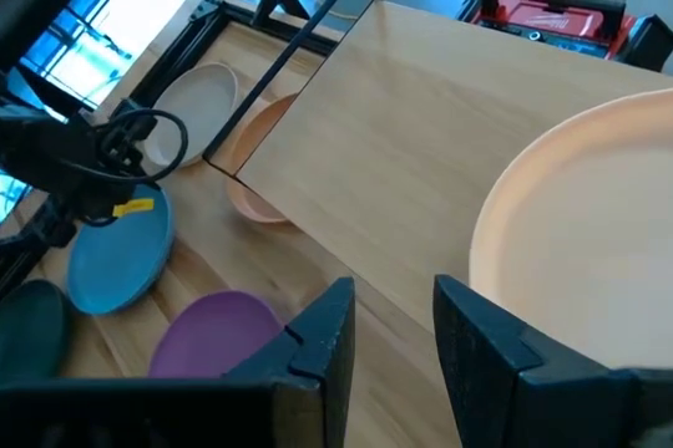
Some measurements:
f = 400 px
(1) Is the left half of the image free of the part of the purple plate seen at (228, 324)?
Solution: no
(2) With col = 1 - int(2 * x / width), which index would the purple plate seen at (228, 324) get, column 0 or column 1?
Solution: column 1
